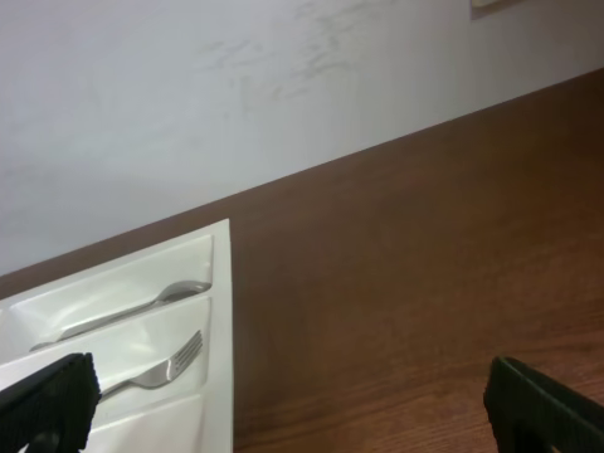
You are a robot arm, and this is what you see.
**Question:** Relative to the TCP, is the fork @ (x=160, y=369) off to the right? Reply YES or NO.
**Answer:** NO

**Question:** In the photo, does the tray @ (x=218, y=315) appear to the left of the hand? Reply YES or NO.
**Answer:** YES

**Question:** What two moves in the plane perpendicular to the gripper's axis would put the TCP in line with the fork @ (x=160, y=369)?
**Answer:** left by 0.110 m, down by 0.188 m

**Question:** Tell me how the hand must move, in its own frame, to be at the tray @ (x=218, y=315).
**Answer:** left by 0.058 m, down by 0.136 m, forward by 0.202 m

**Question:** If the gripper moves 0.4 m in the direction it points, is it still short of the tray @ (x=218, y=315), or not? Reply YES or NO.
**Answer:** NO

